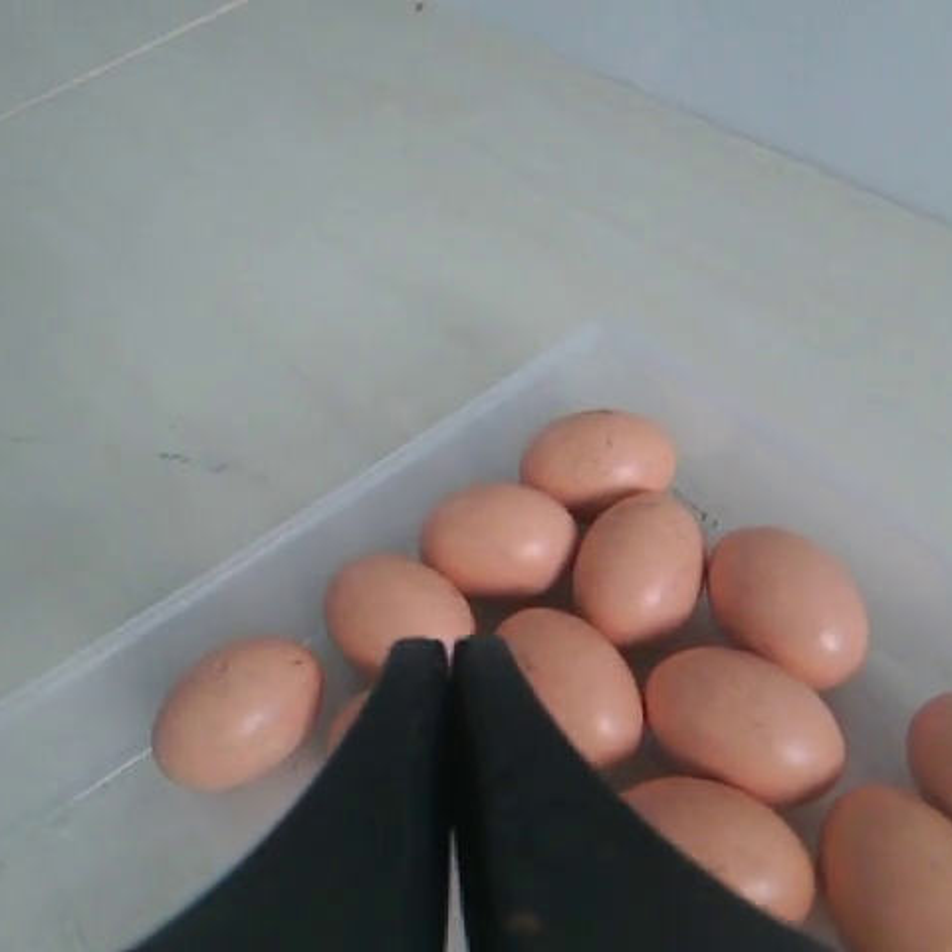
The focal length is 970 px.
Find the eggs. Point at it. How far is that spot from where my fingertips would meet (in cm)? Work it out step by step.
Where the fingertips would meet: pixel (448, 712), depth ≈ 12.0 cm
Eggs: pixel (746, 716), depth ≈ 28.6 cm
Ahead = object depth - fingertip depth = 28.6 - 12.0 = 16.6 cm
Right of the fingertips ≈ 8.9 cm
Down from the fingertips ≈ 4.8 cm
Straight-line distance = √(ahead² + right² + down²) = √(16.6² + 8.9² + 4.8²) = 19.4 cm
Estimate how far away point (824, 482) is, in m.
0.400
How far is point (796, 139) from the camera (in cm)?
53.0
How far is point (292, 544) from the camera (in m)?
0.333
